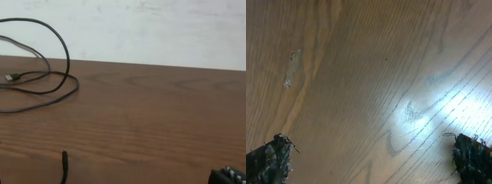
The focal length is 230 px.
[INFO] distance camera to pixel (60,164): 30.3 cm
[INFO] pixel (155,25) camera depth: 57.6 cm
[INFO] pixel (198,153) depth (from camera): 35.2 cm
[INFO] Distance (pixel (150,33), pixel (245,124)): 29.9 cm
